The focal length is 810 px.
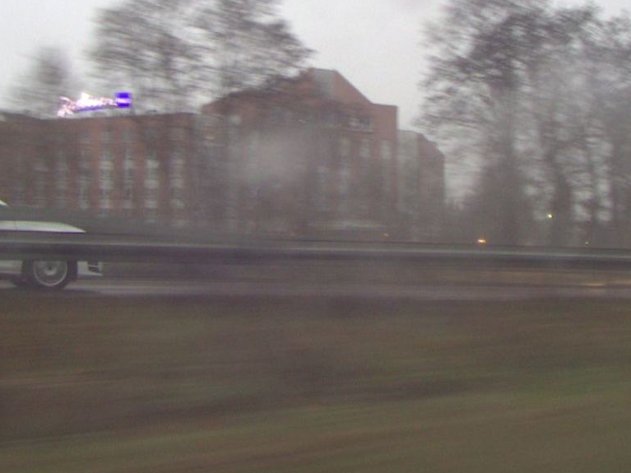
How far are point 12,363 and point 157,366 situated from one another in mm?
1267

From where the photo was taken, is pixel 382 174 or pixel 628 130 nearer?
pixel 628 130

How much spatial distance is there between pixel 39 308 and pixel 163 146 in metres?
41.8

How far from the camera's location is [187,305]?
8425mm

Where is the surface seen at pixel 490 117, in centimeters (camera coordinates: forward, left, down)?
(5388, -1139, -754)

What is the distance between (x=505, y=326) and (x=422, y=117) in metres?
54.4

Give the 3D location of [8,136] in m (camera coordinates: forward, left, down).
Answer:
(35.11, 13.68, -4.25)

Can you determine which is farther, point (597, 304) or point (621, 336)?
point (597, 304)

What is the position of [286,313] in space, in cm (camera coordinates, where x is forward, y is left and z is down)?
(900, 33, 82)

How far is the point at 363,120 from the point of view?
52.3 m

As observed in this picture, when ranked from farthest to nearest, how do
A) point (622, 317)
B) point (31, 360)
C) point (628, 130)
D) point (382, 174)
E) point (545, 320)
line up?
point (382, 174) > point (628, 130) > point (622, 317) > point (545, 320) > point (31, 360)

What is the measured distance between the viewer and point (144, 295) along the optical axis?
836 centimetres

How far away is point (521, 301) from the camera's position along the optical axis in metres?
11.1

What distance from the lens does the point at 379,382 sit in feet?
26.8

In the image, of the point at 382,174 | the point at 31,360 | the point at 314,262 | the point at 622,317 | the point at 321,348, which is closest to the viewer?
the point at 31,360

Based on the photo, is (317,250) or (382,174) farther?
(382,174)

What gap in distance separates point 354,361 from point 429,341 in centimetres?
123

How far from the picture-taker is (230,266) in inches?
368

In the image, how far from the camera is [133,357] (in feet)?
23.7

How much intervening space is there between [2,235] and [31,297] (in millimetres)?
768

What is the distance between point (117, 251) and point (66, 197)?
0.97 meters

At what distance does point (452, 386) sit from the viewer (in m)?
8.45

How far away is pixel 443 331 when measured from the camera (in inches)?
379
